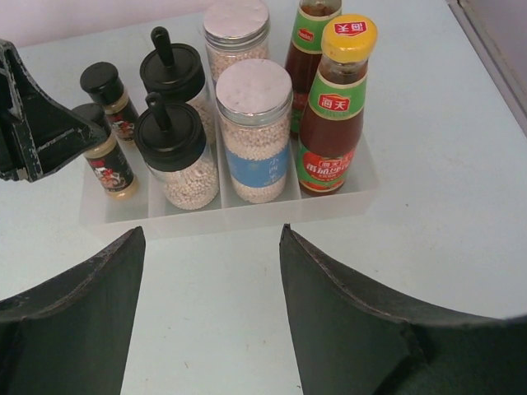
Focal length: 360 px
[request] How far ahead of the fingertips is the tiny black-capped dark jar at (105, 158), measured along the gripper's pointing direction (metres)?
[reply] Around 0.168 m forward.
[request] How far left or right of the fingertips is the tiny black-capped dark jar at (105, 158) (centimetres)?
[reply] Should be 10.5 cm left.
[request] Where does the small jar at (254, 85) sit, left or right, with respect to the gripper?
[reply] Right.
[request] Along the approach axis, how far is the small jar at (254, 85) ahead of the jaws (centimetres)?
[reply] 15.0 cm forward.
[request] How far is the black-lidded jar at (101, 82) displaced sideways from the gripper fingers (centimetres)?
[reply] 11.0 cm left to line up with the black-lidded jar at (101, 82).
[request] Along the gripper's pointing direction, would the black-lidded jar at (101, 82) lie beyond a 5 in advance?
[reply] yes
